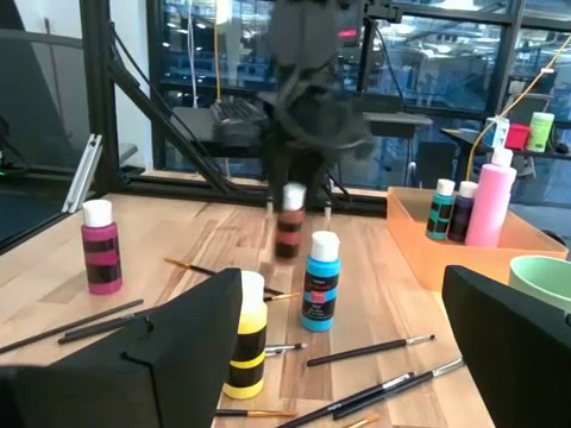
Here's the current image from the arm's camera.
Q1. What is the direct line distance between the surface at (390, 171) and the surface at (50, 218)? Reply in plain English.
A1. 3100 millimeters

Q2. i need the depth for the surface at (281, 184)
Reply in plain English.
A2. The depth is 429 millimeters.

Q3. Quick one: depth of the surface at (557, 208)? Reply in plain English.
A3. Depth: 3474 millimeters.

